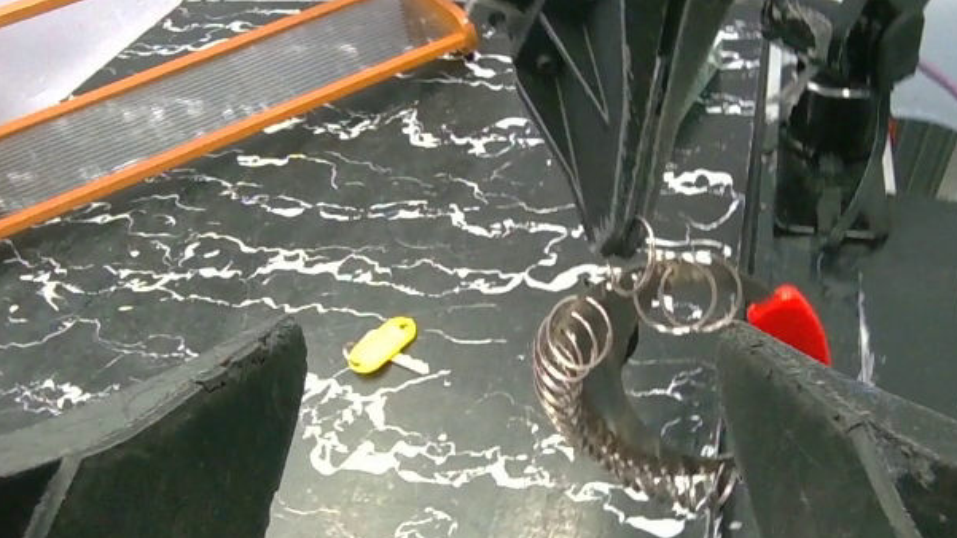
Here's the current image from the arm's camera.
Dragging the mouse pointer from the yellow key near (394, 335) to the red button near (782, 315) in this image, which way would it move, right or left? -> right
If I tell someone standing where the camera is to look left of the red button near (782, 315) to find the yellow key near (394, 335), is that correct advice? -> yes
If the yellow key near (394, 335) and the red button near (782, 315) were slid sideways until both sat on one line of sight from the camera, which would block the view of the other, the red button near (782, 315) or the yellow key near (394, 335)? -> the red button
